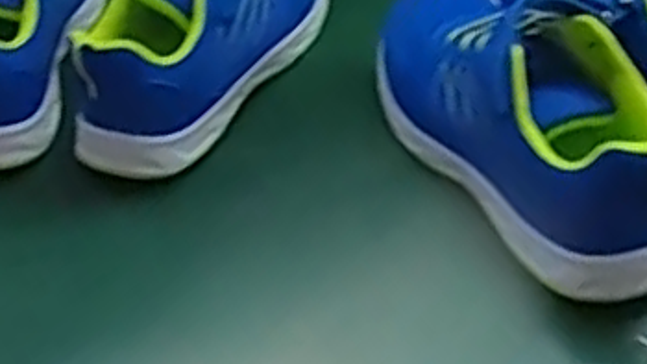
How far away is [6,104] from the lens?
0.591 metres

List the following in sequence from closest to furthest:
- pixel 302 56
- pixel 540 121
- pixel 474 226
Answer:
pixel 540 121
pixel 474 226
pixel 302 56

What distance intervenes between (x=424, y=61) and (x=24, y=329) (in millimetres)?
280

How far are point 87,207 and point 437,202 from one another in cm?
20.0

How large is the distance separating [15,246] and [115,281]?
0.061m

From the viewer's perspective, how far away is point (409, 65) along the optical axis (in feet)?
1.932

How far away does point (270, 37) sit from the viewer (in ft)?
2.081

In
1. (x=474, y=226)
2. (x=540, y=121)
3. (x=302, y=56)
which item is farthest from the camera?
(x=302, y=56)

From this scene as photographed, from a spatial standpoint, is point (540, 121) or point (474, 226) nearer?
point (540, 121)

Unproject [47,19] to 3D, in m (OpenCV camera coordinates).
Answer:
(-0.160, -0.094, 0.615)

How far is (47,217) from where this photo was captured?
61.7cm

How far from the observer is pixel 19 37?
59.1 cm

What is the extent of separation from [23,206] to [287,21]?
190 mm

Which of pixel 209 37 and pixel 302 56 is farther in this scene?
pixel 302 56

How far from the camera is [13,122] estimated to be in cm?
59.9

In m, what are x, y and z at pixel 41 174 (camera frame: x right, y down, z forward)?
(-0.163, -0.004, 0.616)

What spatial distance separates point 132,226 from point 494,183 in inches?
8.45

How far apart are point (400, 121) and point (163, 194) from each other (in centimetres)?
14.3

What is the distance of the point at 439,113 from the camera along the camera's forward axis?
0.563m

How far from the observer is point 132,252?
24.02 inches

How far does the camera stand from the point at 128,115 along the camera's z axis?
1.871 ft

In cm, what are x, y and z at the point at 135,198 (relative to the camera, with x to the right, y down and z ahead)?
(-10.8, 1.0, 61.6)

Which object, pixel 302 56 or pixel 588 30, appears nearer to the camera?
pixel 588 30
